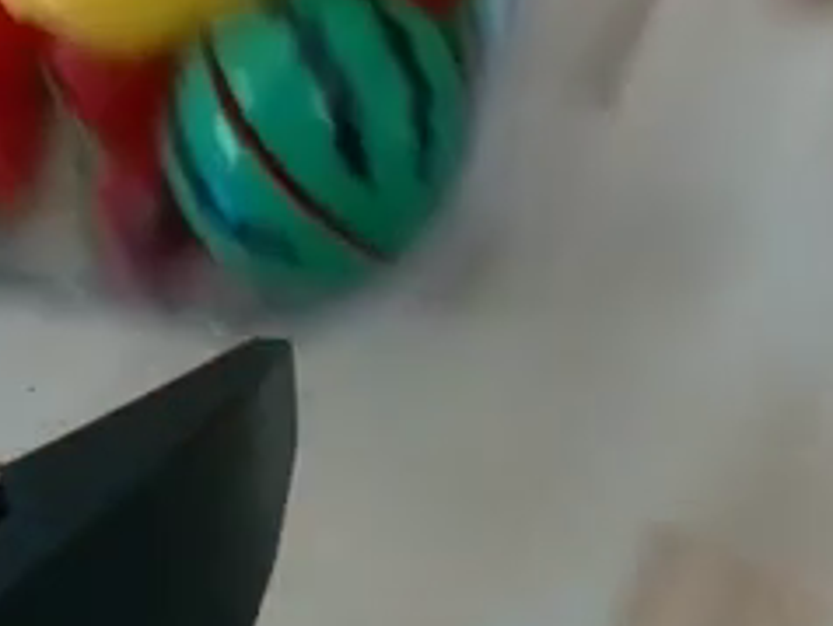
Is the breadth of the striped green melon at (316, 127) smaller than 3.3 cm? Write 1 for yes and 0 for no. 0
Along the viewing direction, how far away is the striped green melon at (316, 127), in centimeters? Judging by eye, the striped green melon at (316, 127) is 20.1 cm from the camera.
